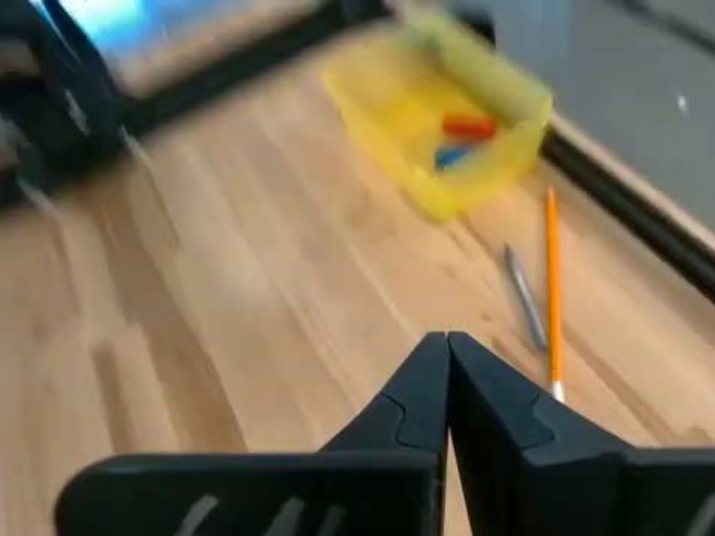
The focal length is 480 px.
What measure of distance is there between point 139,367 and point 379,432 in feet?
1.26

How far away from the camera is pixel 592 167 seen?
0.38m

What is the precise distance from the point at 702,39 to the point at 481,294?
6.312 ft

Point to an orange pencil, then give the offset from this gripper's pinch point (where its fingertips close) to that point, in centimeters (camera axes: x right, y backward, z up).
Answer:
[551,268], offset (12.4, -24.2, 1.8)

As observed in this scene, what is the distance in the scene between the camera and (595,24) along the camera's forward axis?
5.933ft

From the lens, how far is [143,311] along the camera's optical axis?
16.89 inches

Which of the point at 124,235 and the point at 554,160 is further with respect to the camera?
the point at 124,235

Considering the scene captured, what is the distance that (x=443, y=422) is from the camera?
65 millimetres

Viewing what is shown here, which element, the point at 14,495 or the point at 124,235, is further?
the point at 124,235

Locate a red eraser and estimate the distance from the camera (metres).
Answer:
(468, 130), 0.439 metres

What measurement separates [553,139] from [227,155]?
0.32 metres

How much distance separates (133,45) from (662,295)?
0.69 m

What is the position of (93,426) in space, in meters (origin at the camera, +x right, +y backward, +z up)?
(-0.196, -0.381, -0.119)

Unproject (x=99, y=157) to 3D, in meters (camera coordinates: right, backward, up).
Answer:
(-0.272, -0.540, 0.118)

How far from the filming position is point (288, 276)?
411 mm

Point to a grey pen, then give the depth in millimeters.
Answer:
[523,295], 345 millimeters

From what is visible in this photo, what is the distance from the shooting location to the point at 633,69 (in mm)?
1636

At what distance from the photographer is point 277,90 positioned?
55.2 cm

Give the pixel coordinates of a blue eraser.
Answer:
(449, 155)

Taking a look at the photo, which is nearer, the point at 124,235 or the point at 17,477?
the point at 17,477

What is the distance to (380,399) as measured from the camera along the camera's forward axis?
7.2cm
